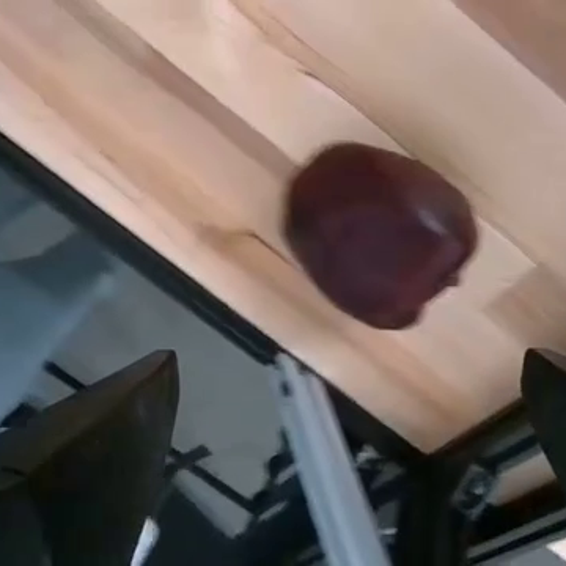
<question>Where's the beet relative to you, gripper frame, all three ways (millimeters)?</question>
<answer>Right 25 mm; up 15 mm; forward 108 mm.</answer>
